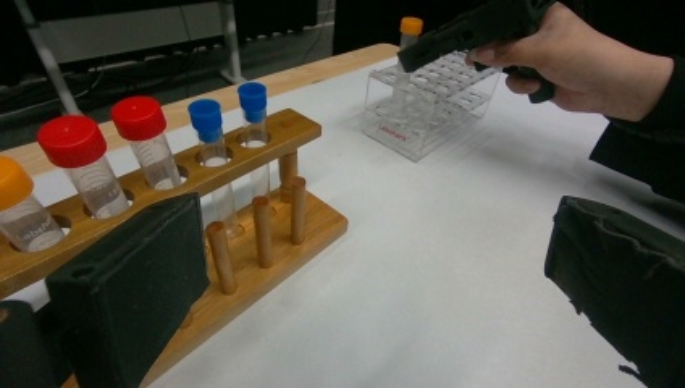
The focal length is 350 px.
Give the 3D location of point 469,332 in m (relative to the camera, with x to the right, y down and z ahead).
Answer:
(0.084, 0.091, 0.231)

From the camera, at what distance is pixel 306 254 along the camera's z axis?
25.5cm

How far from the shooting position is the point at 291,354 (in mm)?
211

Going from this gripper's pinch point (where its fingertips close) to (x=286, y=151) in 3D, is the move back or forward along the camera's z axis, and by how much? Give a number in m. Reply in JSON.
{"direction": "forward", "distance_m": 0.121}

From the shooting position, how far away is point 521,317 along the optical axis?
242 mm

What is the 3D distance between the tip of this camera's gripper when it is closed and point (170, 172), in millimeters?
122

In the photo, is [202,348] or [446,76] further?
[446,76]

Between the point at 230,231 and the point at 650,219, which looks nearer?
the point at 230,231

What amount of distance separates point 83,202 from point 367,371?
0.179m

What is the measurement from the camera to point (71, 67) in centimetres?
171.2

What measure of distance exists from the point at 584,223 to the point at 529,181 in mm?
319

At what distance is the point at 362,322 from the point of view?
0.756ft

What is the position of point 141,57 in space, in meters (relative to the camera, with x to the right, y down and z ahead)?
(-1.106, -0.754, 1.915)

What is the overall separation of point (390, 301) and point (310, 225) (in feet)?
0.266

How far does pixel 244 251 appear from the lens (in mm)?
247

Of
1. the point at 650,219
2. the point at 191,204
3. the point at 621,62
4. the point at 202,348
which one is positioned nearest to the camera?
the point at 191,204

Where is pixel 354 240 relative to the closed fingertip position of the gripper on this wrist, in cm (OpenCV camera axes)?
(0.0, 2.9, 17.1)

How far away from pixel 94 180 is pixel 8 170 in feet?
0.089

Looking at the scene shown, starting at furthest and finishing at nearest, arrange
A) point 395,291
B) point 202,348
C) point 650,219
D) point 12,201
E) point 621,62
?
point 650,219, point 621,62, point 395,291, point 202,348, point 12,201

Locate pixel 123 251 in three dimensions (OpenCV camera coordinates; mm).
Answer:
(-40, 10, 64)

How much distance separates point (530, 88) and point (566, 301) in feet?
0.636

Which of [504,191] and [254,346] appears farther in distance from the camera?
[504,191]

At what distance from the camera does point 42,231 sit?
0.148 metres

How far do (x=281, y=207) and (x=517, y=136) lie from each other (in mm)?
315

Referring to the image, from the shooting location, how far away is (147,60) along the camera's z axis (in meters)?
1.943

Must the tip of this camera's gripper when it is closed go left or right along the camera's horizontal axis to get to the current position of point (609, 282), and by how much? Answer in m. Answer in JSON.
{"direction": "right", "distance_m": 0.045}

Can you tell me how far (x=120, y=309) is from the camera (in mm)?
61
